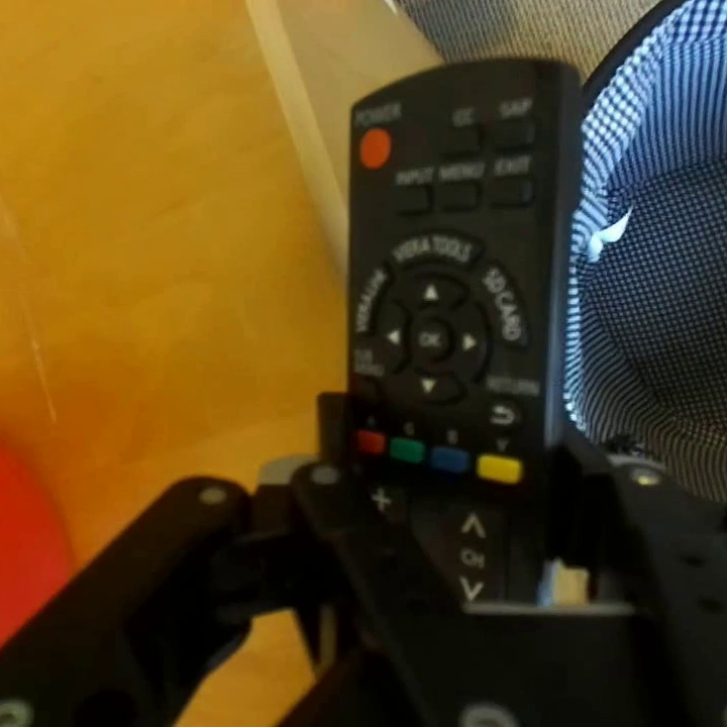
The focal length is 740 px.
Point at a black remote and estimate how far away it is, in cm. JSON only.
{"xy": [465, 134], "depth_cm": 13.0}
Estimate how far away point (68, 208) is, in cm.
21.0
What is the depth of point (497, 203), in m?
0.128
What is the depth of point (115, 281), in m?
0.208
